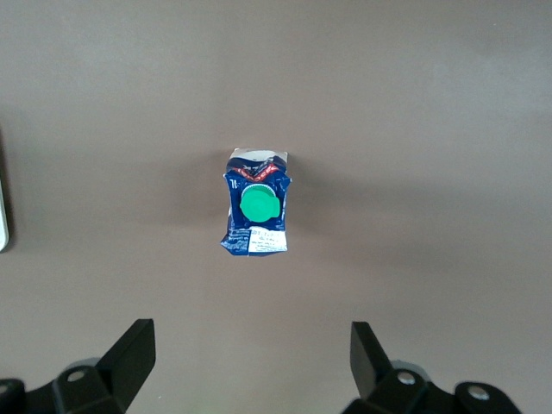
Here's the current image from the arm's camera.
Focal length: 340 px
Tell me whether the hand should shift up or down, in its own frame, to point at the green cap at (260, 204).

up

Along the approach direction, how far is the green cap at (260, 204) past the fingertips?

13.5 cm

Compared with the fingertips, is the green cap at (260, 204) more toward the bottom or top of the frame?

top

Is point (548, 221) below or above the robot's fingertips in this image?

above

